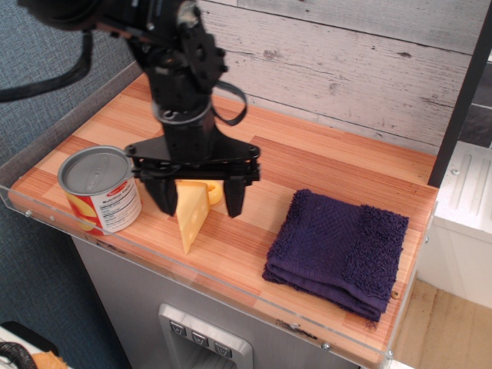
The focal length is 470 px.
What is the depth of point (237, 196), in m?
0.36
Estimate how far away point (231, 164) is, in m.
0.35
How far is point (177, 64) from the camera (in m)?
0.29
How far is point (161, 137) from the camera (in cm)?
36.4
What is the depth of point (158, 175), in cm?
36.1
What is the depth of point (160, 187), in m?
0.37
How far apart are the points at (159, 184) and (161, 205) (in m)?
0.03
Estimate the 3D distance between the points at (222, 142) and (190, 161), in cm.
3.0
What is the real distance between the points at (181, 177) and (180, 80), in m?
0.10
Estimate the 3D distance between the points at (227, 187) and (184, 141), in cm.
5.2
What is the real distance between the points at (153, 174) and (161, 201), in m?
0.03
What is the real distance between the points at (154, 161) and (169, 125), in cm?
6.0
